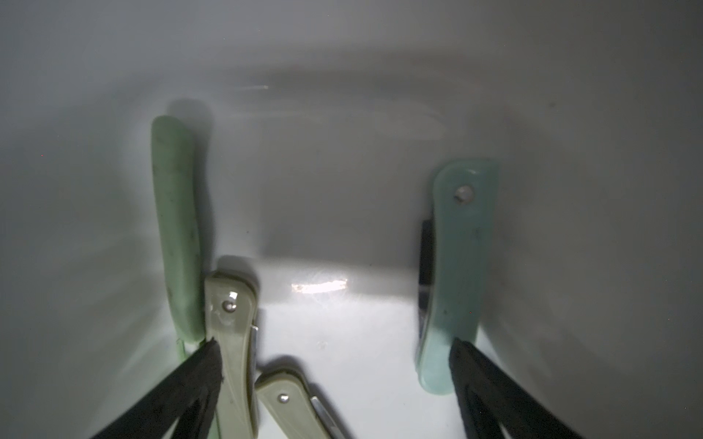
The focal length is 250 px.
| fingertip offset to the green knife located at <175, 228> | 0.07 meters left, 0.04 meters up, 0.02 meters forward. |
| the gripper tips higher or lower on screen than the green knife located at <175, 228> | Lower. |
